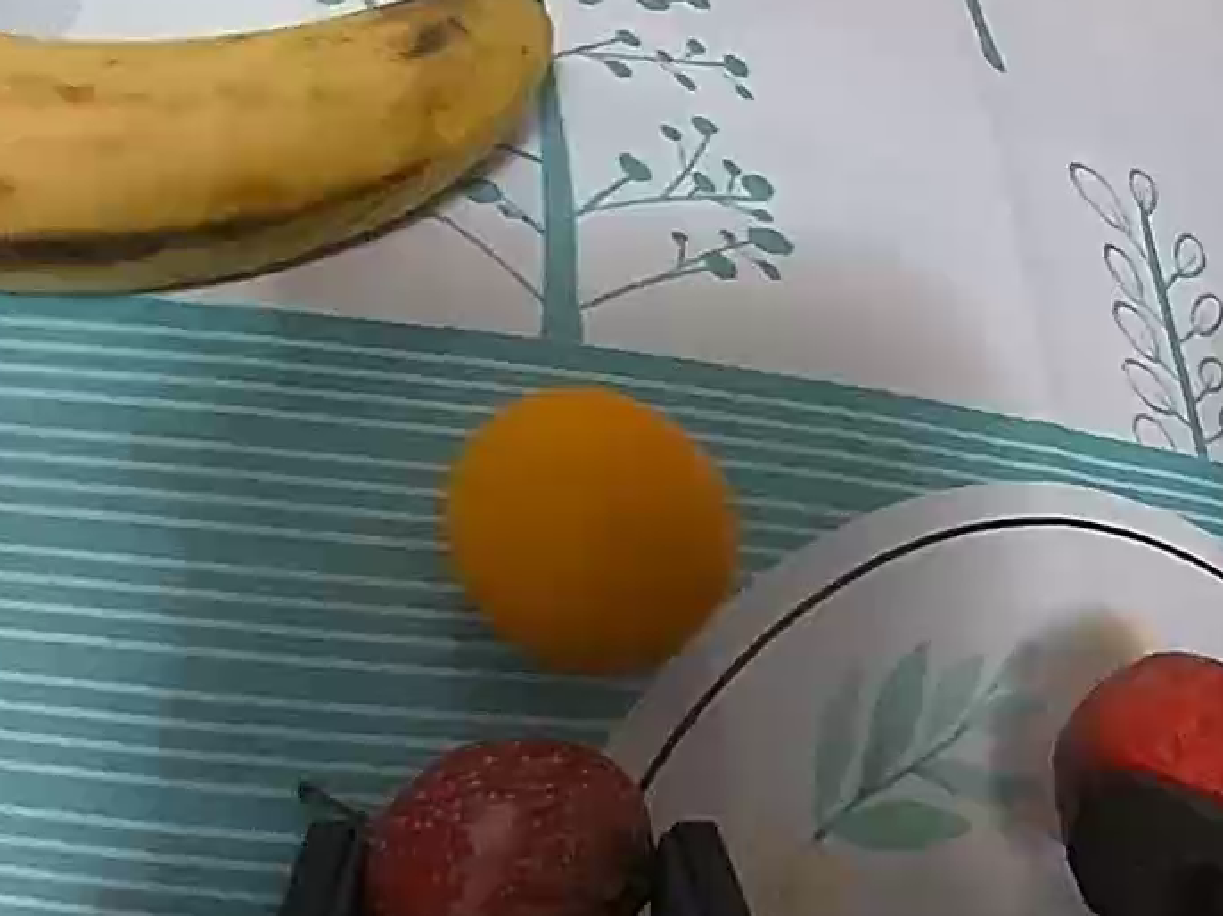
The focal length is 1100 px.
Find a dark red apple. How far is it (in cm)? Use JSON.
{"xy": [505, 872], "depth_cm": 10.1}
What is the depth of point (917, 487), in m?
0.163
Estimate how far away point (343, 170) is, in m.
0.135
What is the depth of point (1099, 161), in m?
0.198
